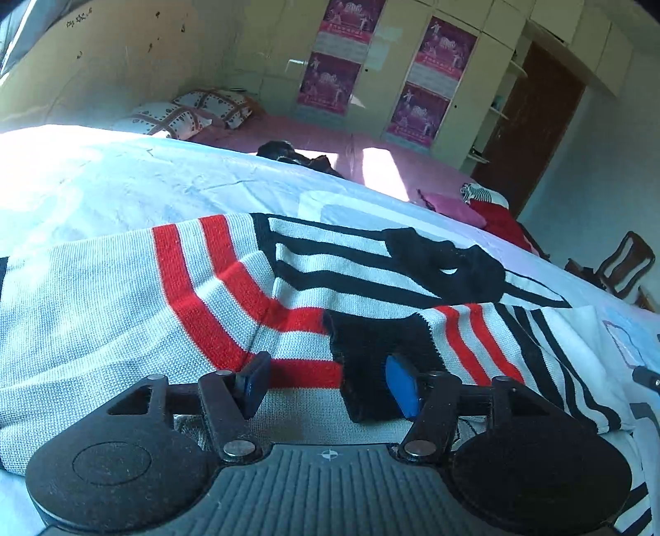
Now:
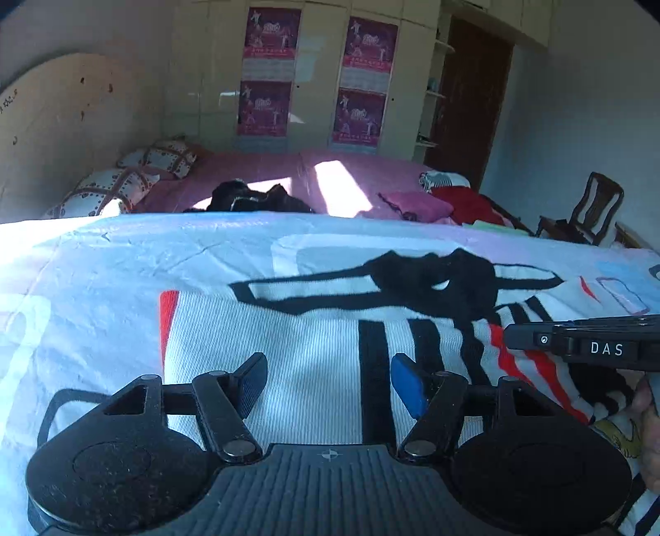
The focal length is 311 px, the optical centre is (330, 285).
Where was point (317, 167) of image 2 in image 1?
[365, 151]
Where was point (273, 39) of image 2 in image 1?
[352, 19]
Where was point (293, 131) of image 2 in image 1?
[352, 112]
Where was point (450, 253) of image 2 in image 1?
[466, 248]
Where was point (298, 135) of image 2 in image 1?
[355, 117]
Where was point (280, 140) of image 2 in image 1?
[337, 118]
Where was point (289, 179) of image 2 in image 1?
[336, 155]
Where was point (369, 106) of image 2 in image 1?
[431, 107]
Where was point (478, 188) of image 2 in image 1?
[517, 214]
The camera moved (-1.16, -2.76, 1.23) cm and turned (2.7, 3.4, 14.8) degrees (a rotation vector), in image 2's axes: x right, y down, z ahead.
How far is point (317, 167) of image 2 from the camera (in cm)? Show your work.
Same point in image 1: (365, 151)
Lens distortion: too large to triangulate
Depth by eye ≈ 149.4 cm
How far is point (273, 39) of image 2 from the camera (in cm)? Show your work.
Same point in image 1: (352, 19)
Lens distortion: too large to triangulate
Depth by eye ≈ 170.7 cm
